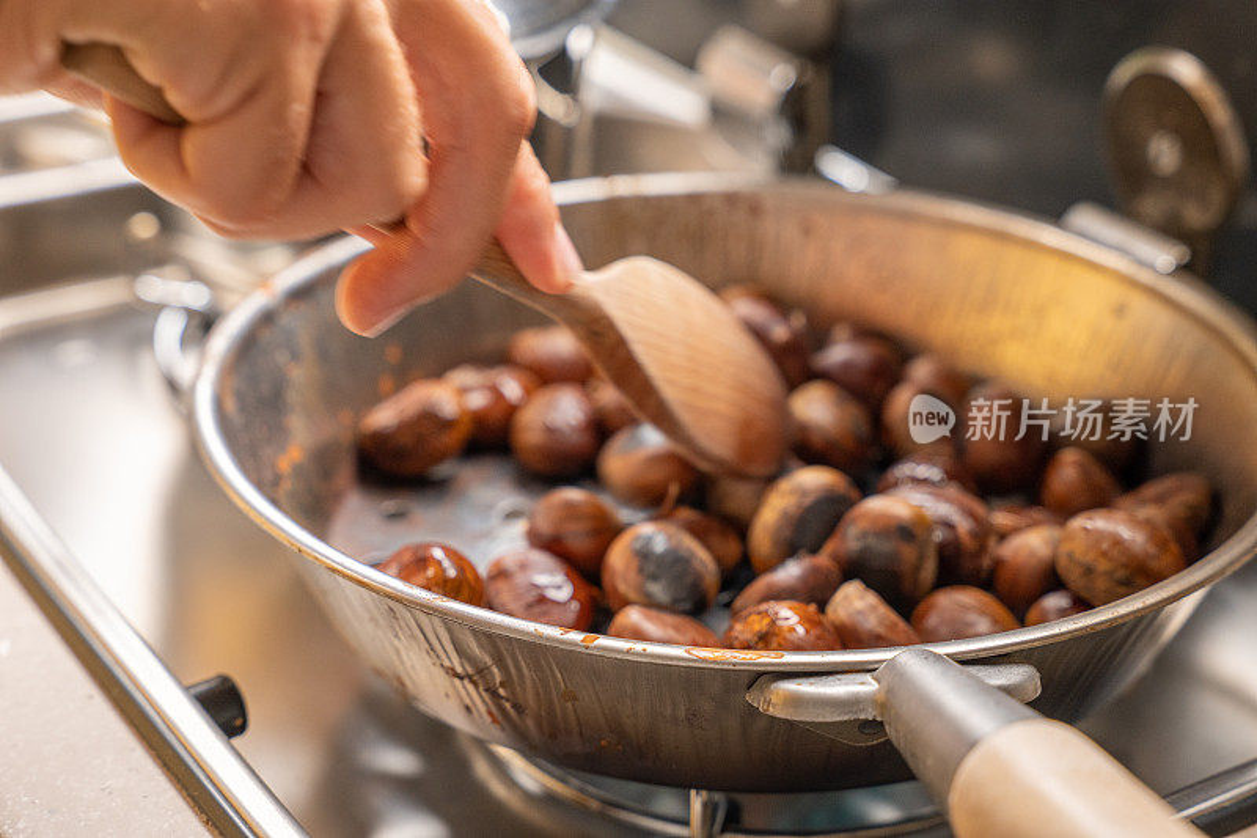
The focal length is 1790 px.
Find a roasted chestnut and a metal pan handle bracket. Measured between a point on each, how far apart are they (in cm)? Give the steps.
Roasted chestnut: pixel (1114, 555), depth ≈ 49.3 cm
Metal pan handle bracket: pixel (860, 698), depth ≈ 38.1 cm
Gap in the image plane ≈ 8.7 cm
Depth gap = 49.3 − 38.1 = 11.2 cm
Total distance = √(gap in the image plane² + depth gap²) = √(8.7² + 11.2²) = 14.2 cm
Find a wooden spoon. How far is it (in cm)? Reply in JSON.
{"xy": [608, 321], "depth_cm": 53.2}
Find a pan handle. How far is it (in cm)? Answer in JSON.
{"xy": [982, 747], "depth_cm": 33.7}
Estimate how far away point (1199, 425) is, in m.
0.548
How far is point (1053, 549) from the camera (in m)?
0.514
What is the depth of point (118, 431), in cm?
65.4
